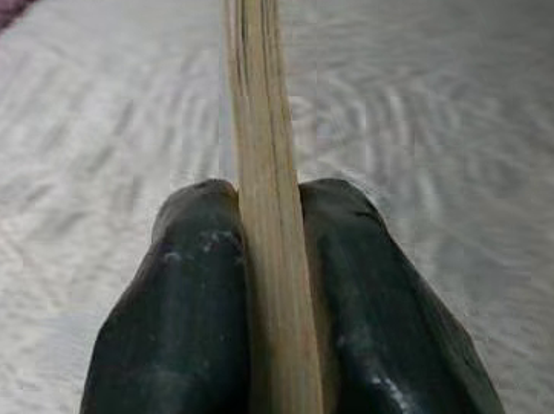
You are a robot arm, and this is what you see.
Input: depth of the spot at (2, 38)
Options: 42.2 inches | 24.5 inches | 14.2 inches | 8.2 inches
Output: 42.2 inches
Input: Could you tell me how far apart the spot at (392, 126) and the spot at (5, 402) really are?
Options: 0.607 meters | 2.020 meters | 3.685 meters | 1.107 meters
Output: 0.607 meters
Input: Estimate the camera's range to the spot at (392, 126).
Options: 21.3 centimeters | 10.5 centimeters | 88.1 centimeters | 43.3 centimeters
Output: 88.1 centimeters
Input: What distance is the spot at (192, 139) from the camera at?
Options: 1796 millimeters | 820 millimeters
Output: 820 millimeters
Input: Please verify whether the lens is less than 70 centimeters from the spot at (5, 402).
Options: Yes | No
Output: Yes
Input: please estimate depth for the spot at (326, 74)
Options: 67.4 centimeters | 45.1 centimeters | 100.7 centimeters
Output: 100.7 centimeters
